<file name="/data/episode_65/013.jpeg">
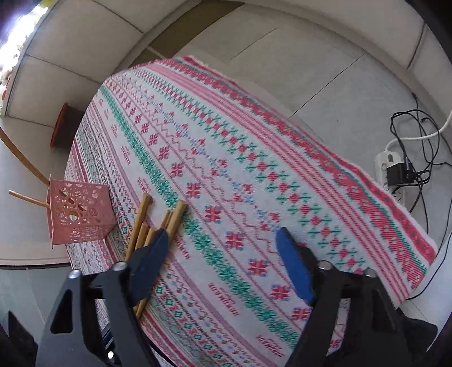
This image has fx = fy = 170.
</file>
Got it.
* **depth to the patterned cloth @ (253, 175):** 127 millimetres
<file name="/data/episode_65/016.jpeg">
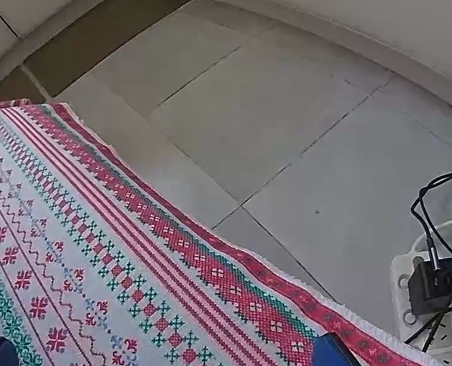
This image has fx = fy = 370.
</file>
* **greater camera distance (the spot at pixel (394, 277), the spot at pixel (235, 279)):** the spot at pixel (394, 277)
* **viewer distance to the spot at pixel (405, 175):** 475 millimetres
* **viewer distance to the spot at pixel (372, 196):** 472 millimetres
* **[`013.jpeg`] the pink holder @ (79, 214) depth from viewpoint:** 162 millimetres
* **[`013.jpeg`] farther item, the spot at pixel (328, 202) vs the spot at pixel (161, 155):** the spot at pixel (161, 155)
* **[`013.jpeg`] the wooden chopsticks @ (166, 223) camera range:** 160 millimetres
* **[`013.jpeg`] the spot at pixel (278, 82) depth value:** 386 millimetres
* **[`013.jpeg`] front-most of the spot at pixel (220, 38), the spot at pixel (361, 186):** the spot at pixel (361, 186)
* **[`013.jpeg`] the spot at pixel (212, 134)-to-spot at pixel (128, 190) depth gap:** 48 millimetres
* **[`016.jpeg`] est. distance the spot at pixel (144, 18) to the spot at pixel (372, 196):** 798 millimetres
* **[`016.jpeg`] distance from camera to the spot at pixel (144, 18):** 951 millimetres
